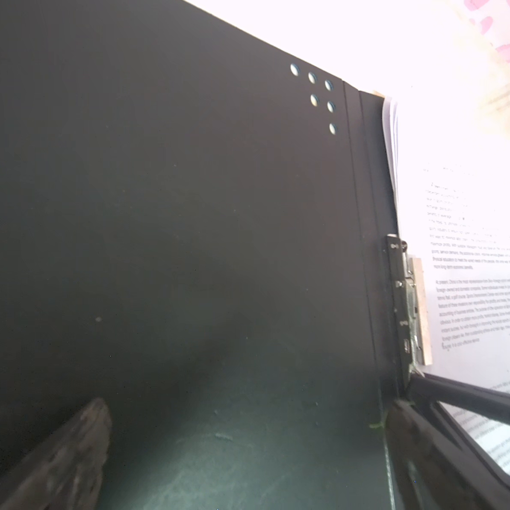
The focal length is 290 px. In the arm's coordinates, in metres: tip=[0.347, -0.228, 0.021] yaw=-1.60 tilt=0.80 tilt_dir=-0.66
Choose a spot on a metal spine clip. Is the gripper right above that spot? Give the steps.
Metal spine clip: pixel (415, 308)
Going straight down, the gripper lands at: (209, 397)
Error right in the picture ≈ 0.154 m
Error up in the picture ≈ 0.031 m
Picture right, in the arm's axes = (cos(yaw), sin(yaw)) = (cos(-1.60), sin(-1.60)) = (-0.029, -1.000)
Picture up, in the arm's axes = (-sin(yaw), cos(yaw)) = (1.000, -0.029)
Move = error right × picture right + error up × picture up = 0.154 × (-0.029, -1.000) + 0.031 × (1.000, -0.029) = (0.027, -0.155) m
New position = tip + move = (0.347, -0.228) + (0.027, -0.155) = (0.374, -0.383) m
Distance to move = √(0.027² + (-0.155)²) = 0.157 m
Lined up (within 0.02 m)? 0.157 ≥ 0.02, so no
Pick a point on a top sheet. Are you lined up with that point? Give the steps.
Top sheet: pixel (473, 286)
Going straight down, the gripper lands at: (209, 397)
Error right in the picture ≈ 0.261 m
Error up in the picture ≈ 0.047 m
Picture right, in the arm's axes = (cos(yaw), sin(yaw)) = (cos(-1.60), sin(-1.60)) = (-0.029, -1.000)
Picture up, in the arm's axes = (-sin(yaw), cos(yaw)) = (1.000, -0.029)
Move = error right × picture right + error up × picture up = 0.261 × (-0.029, -1.000) + 0.047 × (1.000, -0.029) = (0.039, -0.262) m
New position = tip + move = (0.347, -0.228) + (0.039, -0.262) = (0.386, -0.490) m
Distance to move = √(0.039² + (-0.262)²) = 0.265 m
Lined up (within 0.02 m)? 0.265 ≥ 0.02, so no
